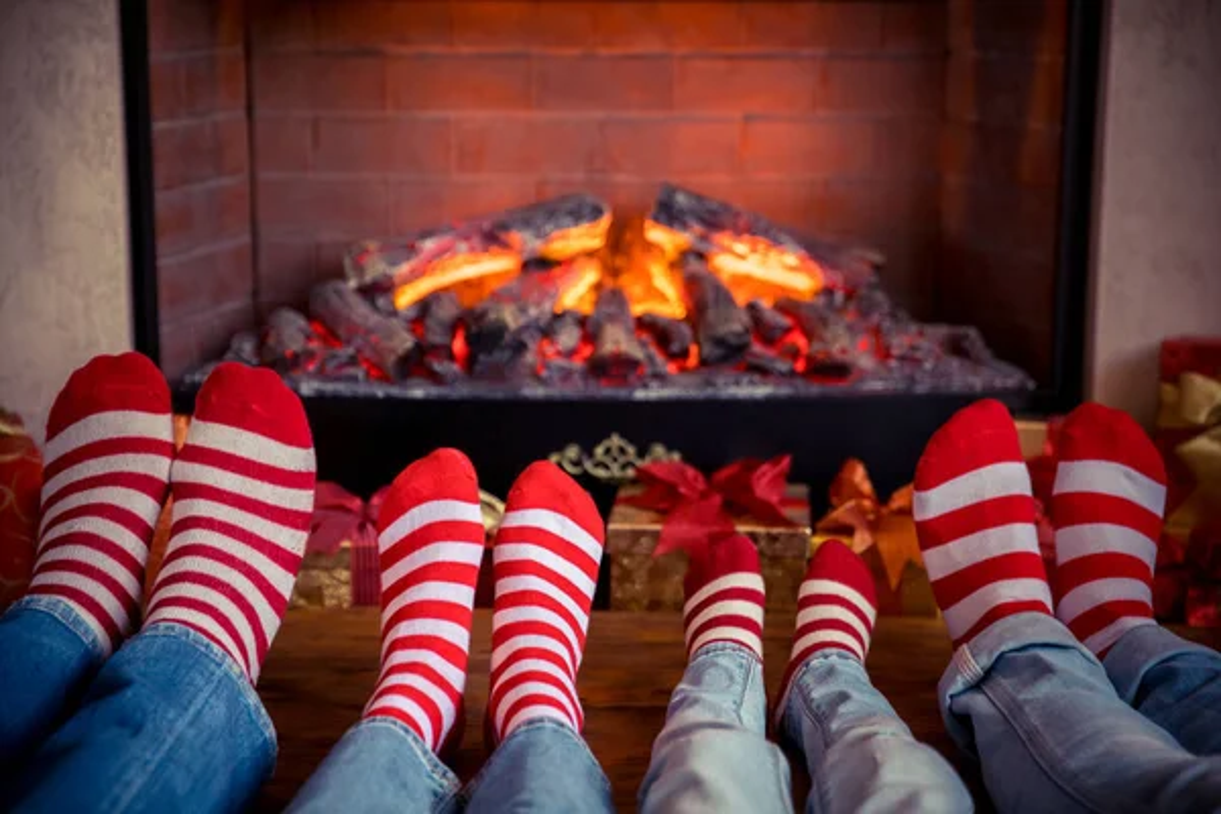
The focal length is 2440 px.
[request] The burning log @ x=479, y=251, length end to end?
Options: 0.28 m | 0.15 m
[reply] 0.28 m
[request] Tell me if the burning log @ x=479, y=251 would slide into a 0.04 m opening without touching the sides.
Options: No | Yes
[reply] No
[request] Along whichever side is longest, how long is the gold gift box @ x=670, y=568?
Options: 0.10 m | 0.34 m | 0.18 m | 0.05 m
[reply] 0.18 m
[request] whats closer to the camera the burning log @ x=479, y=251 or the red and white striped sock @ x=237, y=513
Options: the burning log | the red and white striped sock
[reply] the red and white striped sock
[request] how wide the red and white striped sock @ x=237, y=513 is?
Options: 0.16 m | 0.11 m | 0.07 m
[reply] 0.11 m
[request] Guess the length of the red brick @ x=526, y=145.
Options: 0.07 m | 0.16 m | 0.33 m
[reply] 0.16 m
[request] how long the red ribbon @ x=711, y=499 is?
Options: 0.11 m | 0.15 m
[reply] 0.15 m
